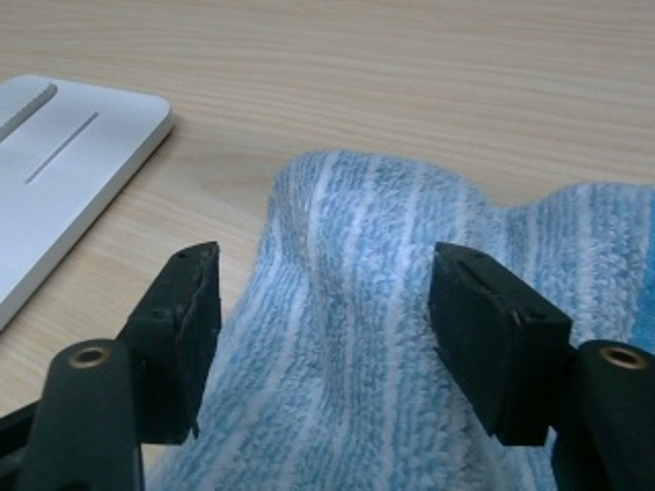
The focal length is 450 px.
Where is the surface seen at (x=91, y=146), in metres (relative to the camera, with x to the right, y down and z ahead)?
(-0.119, -0.050, 0.213)

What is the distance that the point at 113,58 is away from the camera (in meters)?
0.296

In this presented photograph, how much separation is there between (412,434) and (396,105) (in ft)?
0.561

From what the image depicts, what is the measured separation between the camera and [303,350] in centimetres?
14.4

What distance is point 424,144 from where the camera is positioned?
0.214m

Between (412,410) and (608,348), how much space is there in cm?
5.5

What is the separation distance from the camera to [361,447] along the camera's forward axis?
0.106 m

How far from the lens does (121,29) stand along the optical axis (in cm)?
32.5

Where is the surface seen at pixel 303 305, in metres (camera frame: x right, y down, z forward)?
(-0.008, 0.021, 0.153)

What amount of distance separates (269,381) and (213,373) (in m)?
0.019

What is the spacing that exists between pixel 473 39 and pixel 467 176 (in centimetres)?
11.9

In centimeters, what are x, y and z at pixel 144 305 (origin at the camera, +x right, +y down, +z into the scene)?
(-3.1, 1.0, 7.1)

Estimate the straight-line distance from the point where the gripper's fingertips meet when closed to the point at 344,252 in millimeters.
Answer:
25

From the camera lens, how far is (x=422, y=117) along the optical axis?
226 millimetres

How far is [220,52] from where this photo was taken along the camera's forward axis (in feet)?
0.949

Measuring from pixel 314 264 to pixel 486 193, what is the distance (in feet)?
0.293

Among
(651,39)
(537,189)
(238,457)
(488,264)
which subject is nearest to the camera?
(488,264)

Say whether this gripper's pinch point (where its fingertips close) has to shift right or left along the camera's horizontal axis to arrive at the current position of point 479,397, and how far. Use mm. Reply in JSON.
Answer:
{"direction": "right", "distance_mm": 28}

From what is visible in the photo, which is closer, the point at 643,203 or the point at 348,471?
the point at 348,471

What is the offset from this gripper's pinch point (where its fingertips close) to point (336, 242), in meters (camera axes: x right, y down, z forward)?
(0.004, -0.009, 0.025)

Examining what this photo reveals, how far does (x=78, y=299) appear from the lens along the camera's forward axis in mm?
170

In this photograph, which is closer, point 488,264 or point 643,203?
point 488,264

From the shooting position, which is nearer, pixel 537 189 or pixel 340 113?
pixel 537 189

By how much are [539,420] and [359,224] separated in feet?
0.253

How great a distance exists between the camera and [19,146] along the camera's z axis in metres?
0.217

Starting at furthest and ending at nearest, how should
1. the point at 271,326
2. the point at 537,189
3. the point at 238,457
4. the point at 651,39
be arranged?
1. the point at 651,39
2. the point at 537,189
3. the point at 271,326
4. the point at 238,457

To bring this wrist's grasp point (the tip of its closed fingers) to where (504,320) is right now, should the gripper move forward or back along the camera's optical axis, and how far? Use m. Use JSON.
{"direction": "back", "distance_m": 0.039}
